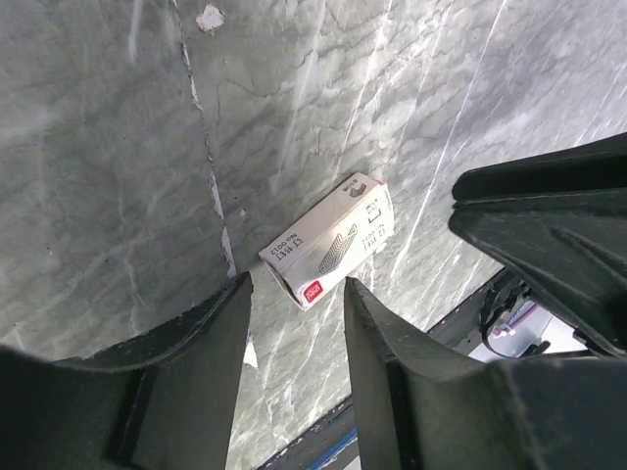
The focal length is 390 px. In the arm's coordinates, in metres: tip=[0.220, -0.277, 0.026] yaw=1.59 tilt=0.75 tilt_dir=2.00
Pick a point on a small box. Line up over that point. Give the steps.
Small box: at (328, 238)
Going straight down, the gripper lands at: (296, 282)
Error right in the picture: about 0.017 m
Error up in the picture: about 0.013 m
Picture right, in the arm's axes = (cos(yaw), sin(yaw)) = (cos(1.59), sin(1.59)) = (-0.019, 1.000)
Picture up, in the arm's axes = (-sin(yaw), cos(yaw)) = (-1.000, -0.019)
Move = error right * picture right + error up * picture up = 0.017 * (-0.019, 1.000) + 0.013 * (-1.000, -0.019) = (-0.013, 0.017) m
New position = tip + move = (0.220, -0.277) + (-0.013, 0.017) = (0.207, -0.260) m
Length of the move = sqrt((-0.013)^2 + 0.017^2) = 0.021 m
Lined up before the move (within 0.02 m)? 0.021 >= 0.02, so no
